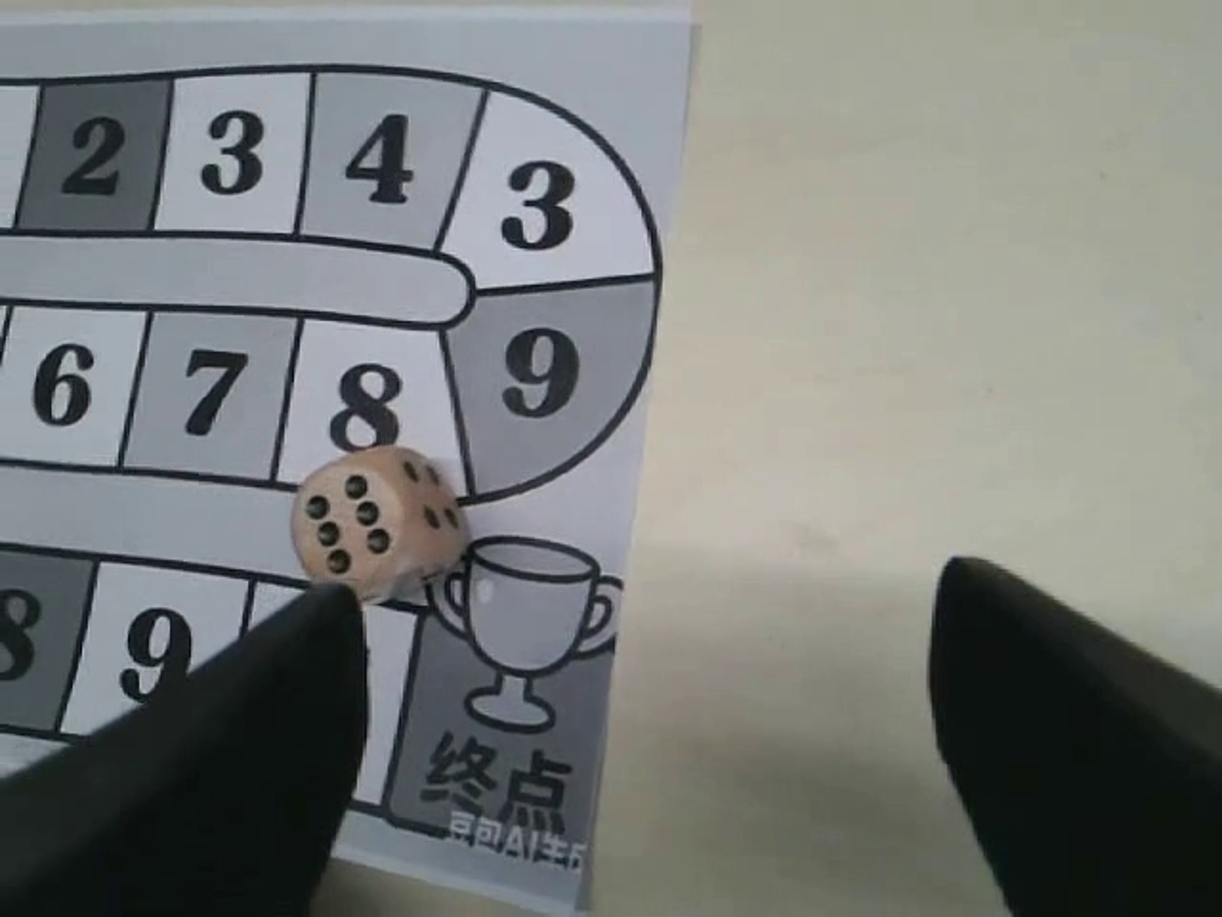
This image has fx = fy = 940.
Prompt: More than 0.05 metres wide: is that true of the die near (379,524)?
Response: Nope

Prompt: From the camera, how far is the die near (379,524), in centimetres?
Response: Roughly 20.0 centimetres

